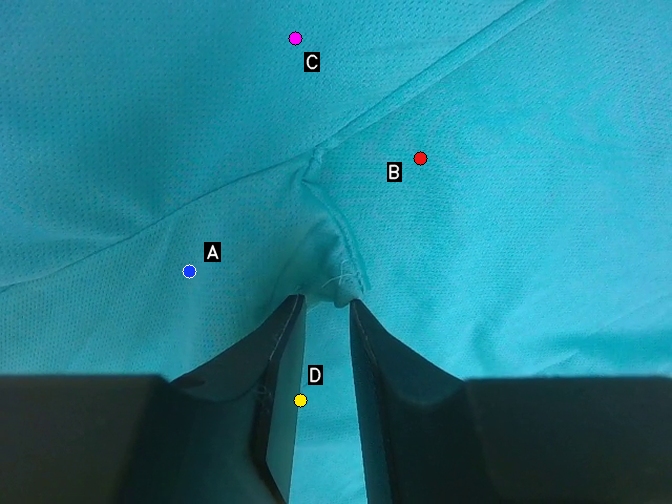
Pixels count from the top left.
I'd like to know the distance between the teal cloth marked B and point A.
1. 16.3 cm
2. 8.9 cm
2.
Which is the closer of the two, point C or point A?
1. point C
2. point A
1.
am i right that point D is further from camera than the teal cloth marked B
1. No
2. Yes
2.
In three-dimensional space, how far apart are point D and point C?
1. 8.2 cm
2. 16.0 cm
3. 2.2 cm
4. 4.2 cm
2.
